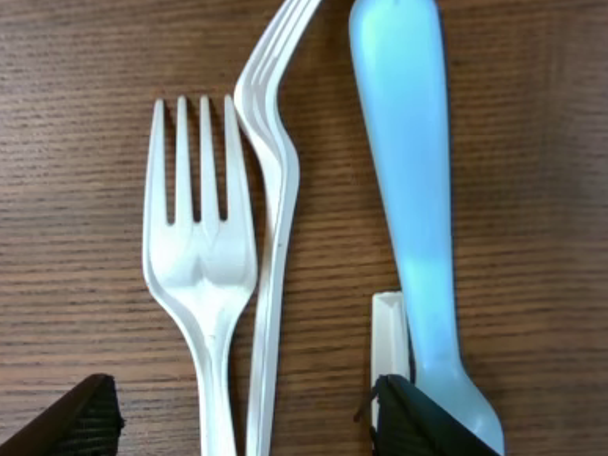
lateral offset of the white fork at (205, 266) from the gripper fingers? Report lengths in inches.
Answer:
0.4 inches left
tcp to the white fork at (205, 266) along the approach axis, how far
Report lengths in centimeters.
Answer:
approx. 3.7 centimeters
